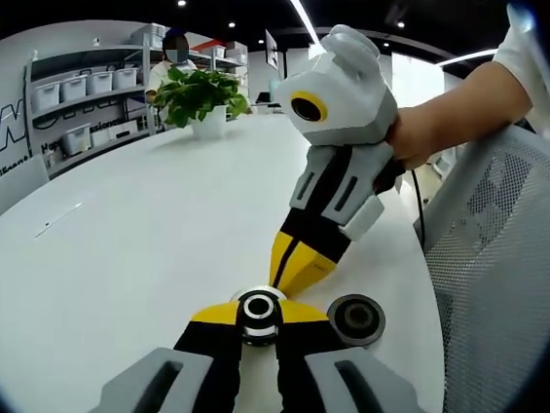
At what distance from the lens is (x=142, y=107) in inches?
86.13

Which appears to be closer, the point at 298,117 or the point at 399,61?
the point at 298,117

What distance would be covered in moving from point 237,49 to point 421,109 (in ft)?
15.318

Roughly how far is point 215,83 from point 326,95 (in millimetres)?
686

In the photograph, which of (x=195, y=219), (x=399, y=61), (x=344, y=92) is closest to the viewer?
(x=344, y=92)

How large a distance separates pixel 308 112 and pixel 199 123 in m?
0.681

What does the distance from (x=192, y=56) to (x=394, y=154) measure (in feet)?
11.709

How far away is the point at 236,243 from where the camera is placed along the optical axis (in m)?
0.210

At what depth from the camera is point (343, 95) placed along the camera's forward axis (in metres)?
0.107

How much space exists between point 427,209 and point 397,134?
0.523 ft

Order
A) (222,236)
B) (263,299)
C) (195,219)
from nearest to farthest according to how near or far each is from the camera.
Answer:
1. (263,299)
2. (222,236)
3. (195,219)

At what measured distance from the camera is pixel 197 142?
68.8cm

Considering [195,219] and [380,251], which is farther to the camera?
[195,219]

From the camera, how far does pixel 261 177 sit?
371 millimetres

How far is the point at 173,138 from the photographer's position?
0.838 metres

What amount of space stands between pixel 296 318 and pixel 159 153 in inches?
26.91

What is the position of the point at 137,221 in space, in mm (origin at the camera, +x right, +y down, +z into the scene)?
(-191, 21, 241)

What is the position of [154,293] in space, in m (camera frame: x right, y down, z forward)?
(-0.103, 0.075, 0.144)

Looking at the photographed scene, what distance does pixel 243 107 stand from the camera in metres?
0.689

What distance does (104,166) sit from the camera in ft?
1.755

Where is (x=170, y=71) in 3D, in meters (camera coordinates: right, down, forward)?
(-0.382, -0.505, 0.574)

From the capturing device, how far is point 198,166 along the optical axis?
0.440 m

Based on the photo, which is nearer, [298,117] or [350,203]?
[350,203]
